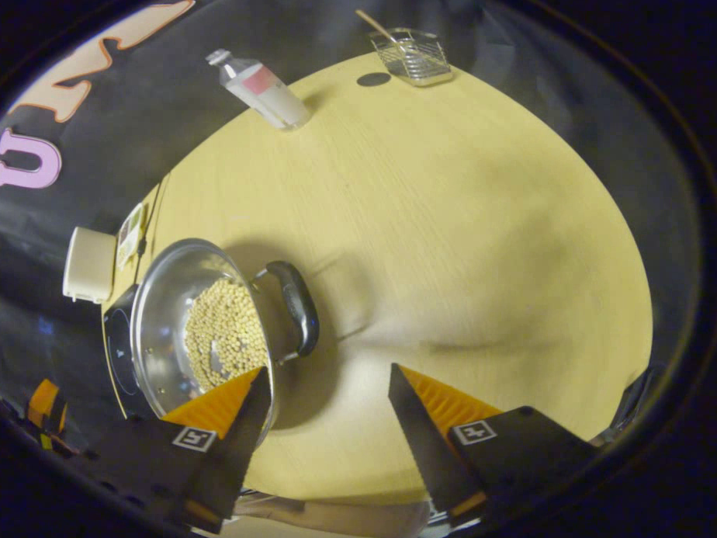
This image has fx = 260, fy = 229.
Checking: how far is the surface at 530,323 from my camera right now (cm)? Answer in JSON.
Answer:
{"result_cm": 16.5}
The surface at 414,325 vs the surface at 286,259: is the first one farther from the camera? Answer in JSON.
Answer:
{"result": false}
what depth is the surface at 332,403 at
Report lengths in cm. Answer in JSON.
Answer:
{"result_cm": 20.5}
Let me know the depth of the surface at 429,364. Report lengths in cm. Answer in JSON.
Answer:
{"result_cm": 18.7}
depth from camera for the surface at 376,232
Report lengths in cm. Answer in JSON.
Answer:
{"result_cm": 22.8}
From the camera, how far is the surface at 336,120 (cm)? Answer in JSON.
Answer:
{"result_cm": 27.9}
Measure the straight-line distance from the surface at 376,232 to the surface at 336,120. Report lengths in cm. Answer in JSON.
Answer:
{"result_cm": 19.7}
